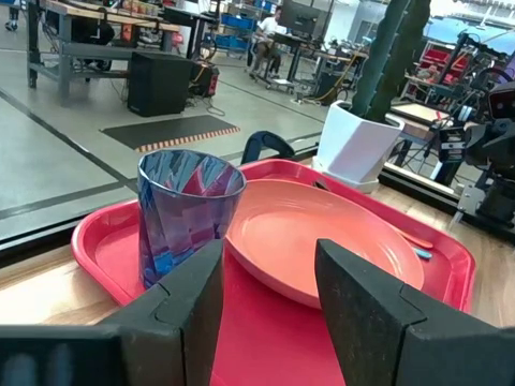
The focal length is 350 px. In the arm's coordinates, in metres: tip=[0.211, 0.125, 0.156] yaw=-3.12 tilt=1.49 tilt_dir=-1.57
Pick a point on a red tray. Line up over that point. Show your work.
Red tray: at (275, 349)
Spot straight below the gripper: below the image
Gap right in the image ≈ 0.056 m
Gap up in the image ≈ 0.121 m
Image right, in the arm's axes = (cos(yaw), sin(yaw)) = (cos(-3.12), sin(-3.12)) = (-1.000, -0.022)
Image up, in the arm's axes = (-sin(yaw), cos(yaw)) = (0.022, -1.000)
Move = gap right × image right + gap up × image up = 0.056 × (-1.000, -0.022) + 0.121 × (0.022, -1.000) = (-0.053, -0.122) m
Goal = tip + move = (0.211, 0.125) + (-0.053, -0.122) = (0.158, 0.003) m
Length of the move = √((-0.053)² + (-0.122)²) = 0.133 m
Lined up to begin with (within 0.02 m)? 0.133 ≥ 0.02, so no
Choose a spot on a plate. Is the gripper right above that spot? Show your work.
Plate: at (289, 214)
Spot straight below the gripper: below the image
Gap right in the image ≈ 0.091 m
Gap up in the image ≈ 0.350 m
Image right, in the arm's axes = (cos(yaw), sin(yaw)) = (cos(-3.12), sin(-3.12)) = (-1.000, -0.022)
Image up, in the arm's axes = (-sin(yaw), cos(yaw)) = (0.022, -1.000)
Move = gap right × image right + gap up × image up = 0.091 × (-1.000, -0.022) + 0.350 × (0.022, -1.000) = (-0.083, -0.352) m
Goal = tip + move = (0.211, 0.125) + (-0.083, -0.352) = (0.128, -0.227) m
Length of the move = √((-0.083)² + (-0.352)²) = 0.362 m
Lined up (within 0.02 m)? 0.362 ≥ 0.02, so no
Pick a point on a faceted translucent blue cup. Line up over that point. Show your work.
Faceted translucent blue cup: at (191, 182)
Spot straight below the gripper: below the image
Gap right in the image ≈ -0.044 m
Gap up in the image ≈ 0.210 m
Image right, in the arm's axes = (cos(yaw), sin(yaw)) = (cos(-3.12), sin(-3.12)) = (-1.000, -0.022)
Image up, in the arm's axes = (-sin(yaw), cos(yaw)) = (0.022, -1.000)
Move = gap right × image right + gap up × image up = -0.044 × (-1.000, -0.022) + 0.210 × (0.022, -1.000) = (0.049, -0.209) m
Goal = tip + move = (0.211, 0.125) + (0.049, -0.209) = (0.260, -0.084) m
Length of the move = √(0.049² + (-0.209)²) = 0.215 m
Lined up to begin with (within 0.02 m)? 0.215 ≥ 0.02, so no
